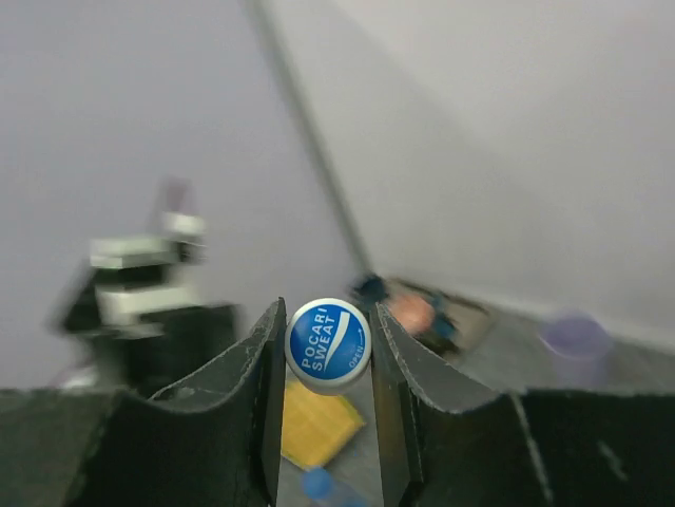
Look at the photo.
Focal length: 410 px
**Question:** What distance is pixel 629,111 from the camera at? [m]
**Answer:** 0.546 m

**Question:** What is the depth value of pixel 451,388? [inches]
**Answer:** 2.9 in

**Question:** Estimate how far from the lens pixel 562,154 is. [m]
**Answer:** 0.636 m

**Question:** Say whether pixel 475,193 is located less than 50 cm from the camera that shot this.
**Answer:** no

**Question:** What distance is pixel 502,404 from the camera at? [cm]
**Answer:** 3.5 cm

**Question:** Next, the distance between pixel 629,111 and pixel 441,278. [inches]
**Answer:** 21.1 in

